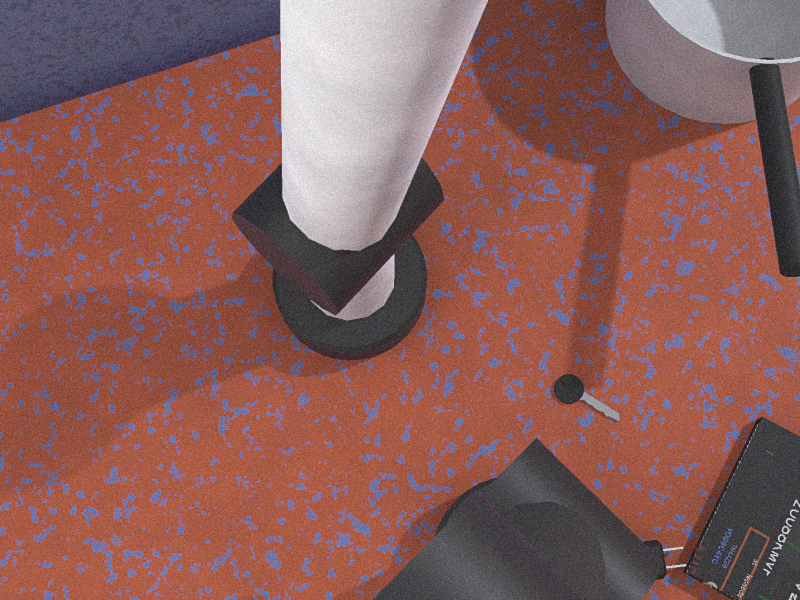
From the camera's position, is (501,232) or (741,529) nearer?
(741,529)

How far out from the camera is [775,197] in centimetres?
75.4

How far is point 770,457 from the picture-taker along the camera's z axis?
82.4 centimetres

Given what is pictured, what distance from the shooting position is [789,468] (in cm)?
82.2

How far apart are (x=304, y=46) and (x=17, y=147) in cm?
60.6

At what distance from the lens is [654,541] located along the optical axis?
80.4cm

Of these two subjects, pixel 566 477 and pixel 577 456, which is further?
pixel 577 456

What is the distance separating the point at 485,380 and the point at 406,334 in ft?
0.238

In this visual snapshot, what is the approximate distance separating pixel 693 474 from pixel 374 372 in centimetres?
26.0

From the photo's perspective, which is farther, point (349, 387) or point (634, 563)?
point (349, 387)

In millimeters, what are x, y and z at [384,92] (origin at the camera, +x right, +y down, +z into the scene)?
(-5, -73, 381)

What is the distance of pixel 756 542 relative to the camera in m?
0.808

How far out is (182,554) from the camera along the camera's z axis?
0.819m

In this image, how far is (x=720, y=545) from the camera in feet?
2.650

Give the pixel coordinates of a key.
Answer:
(577,393)

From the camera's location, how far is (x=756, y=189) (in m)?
0.894

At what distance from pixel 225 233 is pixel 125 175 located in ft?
0.326

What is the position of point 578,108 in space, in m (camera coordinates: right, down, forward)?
(0.151, -0.162, 0.913)
